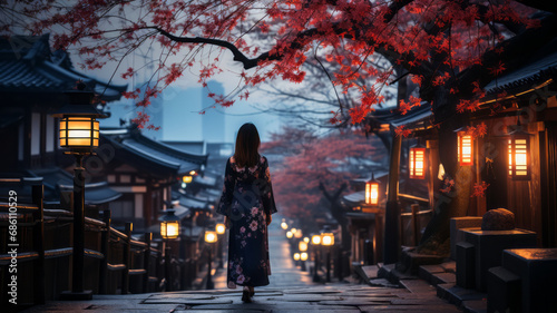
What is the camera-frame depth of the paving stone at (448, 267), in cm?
1027.7
